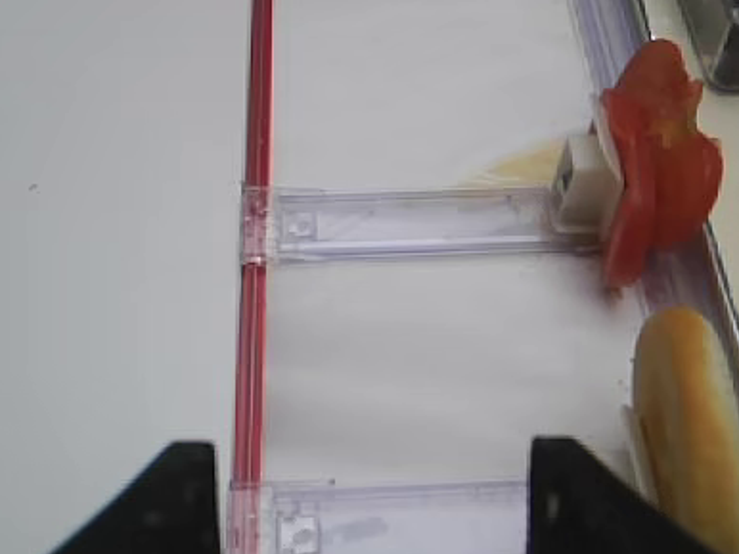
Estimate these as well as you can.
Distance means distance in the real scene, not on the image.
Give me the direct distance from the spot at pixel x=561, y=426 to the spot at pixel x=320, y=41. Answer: Straight line: 23.2 cm.
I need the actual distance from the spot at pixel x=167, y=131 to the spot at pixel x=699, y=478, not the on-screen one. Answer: 28.2 cm or so.
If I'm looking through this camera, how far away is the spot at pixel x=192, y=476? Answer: Looks like 10.4 cm.
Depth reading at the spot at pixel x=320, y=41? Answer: I'd say 47.2 cm.
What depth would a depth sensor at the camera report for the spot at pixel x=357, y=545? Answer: 32.6 cm from the camera.
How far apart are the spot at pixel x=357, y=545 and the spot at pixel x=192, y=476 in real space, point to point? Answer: They're about 23.4 cm apart.
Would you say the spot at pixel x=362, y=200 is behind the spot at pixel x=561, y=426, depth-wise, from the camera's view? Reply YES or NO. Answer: YES
